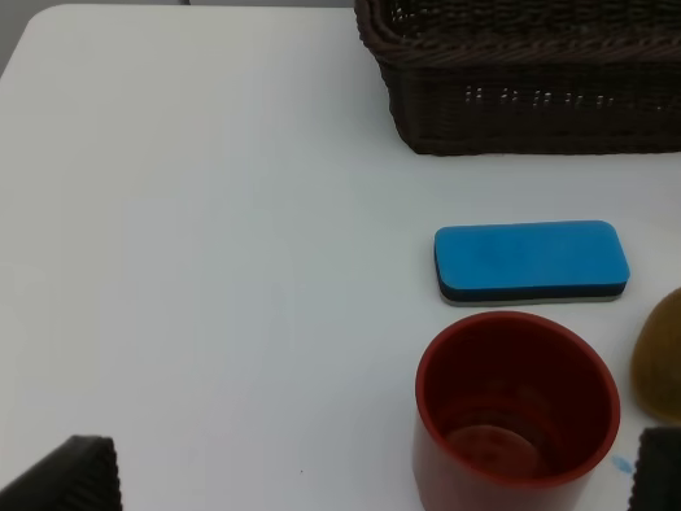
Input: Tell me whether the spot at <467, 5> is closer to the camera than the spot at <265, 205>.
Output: nope
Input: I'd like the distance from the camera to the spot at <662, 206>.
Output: 53.5 cm
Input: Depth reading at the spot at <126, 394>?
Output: 43.5 cm
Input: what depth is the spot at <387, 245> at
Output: 50.9 cm
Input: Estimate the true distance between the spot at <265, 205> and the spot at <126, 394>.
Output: 16.1 cm
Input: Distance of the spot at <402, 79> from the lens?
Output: 50.5 cm
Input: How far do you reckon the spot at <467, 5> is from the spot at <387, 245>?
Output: 25.6 cm
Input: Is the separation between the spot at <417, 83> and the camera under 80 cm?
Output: yep
